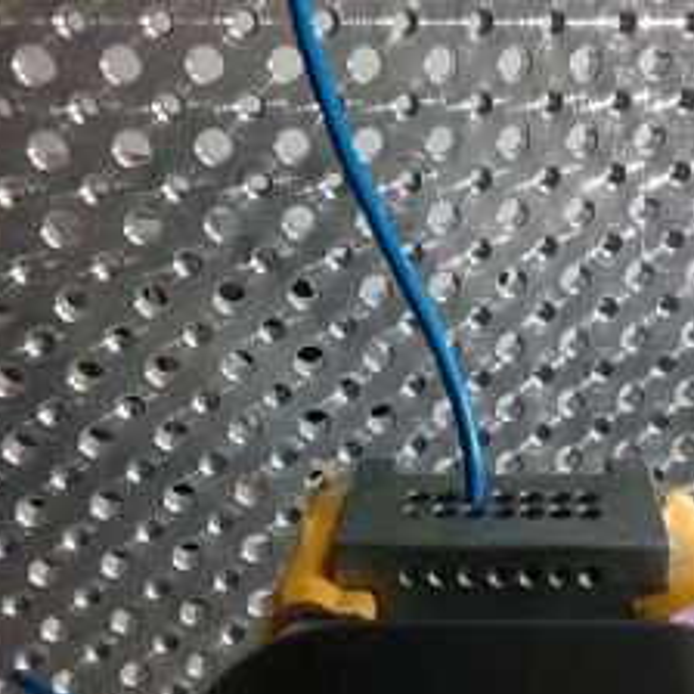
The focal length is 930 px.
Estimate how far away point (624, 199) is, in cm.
27.2
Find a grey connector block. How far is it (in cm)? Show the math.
Location: (559, 549)
Opposite edges: (339, 539), (667, 539)
Size in pixels = 667 - 339 = 328 px
True size ~ 4.0 cm
Distance from the camera = focal length * true size / size in pixels = 930 * 4.0 / 328 = 11.3 cm
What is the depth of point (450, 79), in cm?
24.9
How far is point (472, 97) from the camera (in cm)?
25.5
